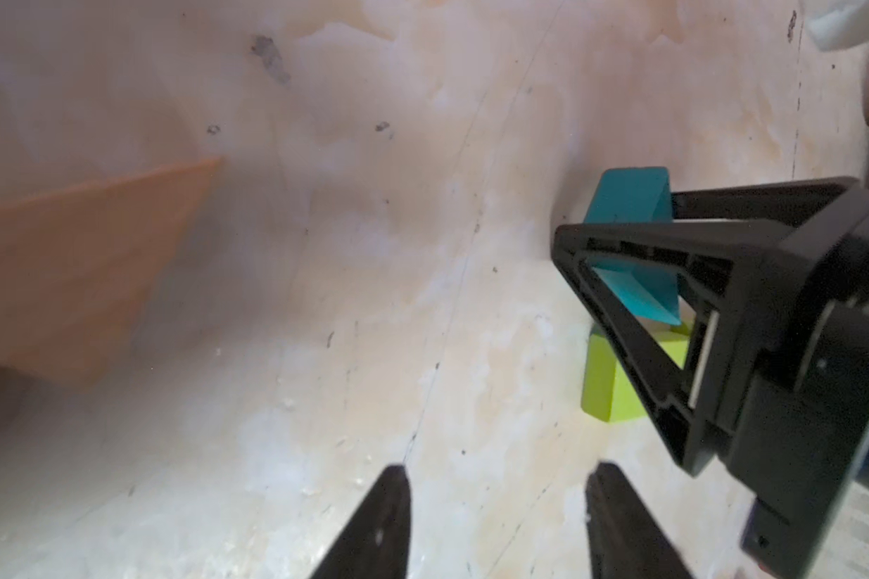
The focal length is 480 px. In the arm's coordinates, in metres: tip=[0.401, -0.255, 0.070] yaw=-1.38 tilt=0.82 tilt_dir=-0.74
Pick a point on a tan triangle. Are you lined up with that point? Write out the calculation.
Tan triangle: pixel (18, 285)
Spot straight below the gripper: (374, 408)
Error right in the image: about -0.069 m
Error up in the image: about 0.043 m
Image right, in the arm's axes = (cos(yaw), sin(yaw)) = (cos(-1.38), sin(-1.38)) = (0.190, -0.982)
Image up, in the arm's axes = (-sin(yaw), cos(yaw)) = (0.982, 0.190)
Move = error right * image right + error up * image up = -0.069 * (0.190, -0.982) + 0.043 * (0.982, 0.190) = (0.029, 0.076) m
Goal = tip + move = (0.401, -0.255) + (0.029, 0.076) = (0.430, -0.179) m
Distance to move = sqrt(0.029^2 + 0.076^2) = 0.081 m
Lined up (within 0.02 m)? 0.081 >= 0.02, so no
